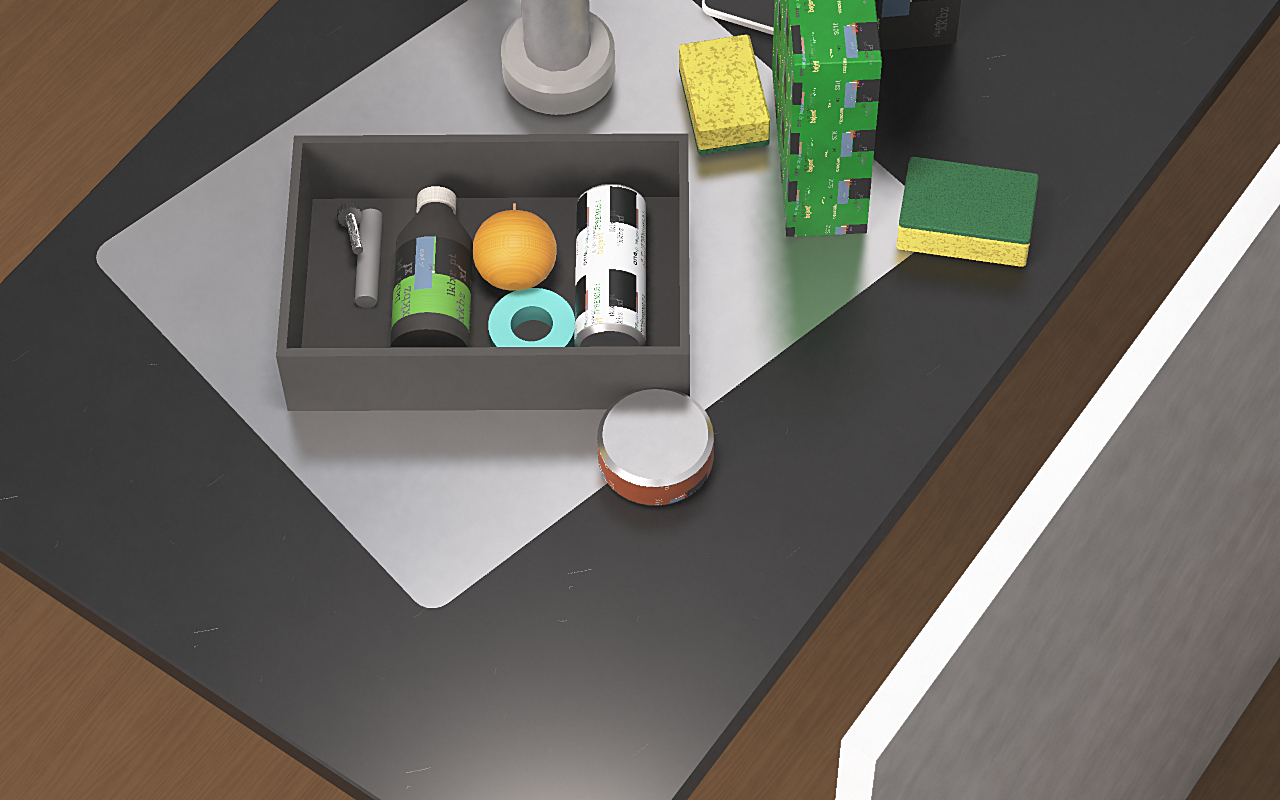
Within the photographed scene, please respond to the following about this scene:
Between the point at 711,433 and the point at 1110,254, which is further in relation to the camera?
the point at 1110,254

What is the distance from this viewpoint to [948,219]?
226.1 centimetres

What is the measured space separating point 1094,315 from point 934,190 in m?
0.838

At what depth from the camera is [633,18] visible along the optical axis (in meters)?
2.415

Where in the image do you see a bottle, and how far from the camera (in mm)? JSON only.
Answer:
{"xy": [432, 276], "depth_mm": 2209}

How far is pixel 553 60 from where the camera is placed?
2.332 m

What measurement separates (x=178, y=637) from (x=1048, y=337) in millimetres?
1222

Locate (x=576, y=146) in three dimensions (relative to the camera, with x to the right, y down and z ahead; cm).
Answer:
(-4.8, -19.3, 226.2)

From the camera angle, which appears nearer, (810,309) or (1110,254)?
(810,309)

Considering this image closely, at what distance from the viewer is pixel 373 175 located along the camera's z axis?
2.294m

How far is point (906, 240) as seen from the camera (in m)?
2.277

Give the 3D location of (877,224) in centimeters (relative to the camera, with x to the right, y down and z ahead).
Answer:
(18.4, -13.6, 230.3)

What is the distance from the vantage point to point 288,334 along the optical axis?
2173 mm

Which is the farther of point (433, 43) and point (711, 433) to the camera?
point (433, 43)

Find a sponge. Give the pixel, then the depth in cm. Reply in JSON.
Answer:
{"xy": [967, 211], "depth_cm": 226.4}

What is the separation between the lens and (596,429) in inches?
86.94

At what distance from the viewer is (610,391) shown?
2.196 metres

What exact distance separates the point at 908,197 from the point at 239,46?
562mm

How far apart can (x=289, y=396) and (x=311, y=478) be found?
0.064m
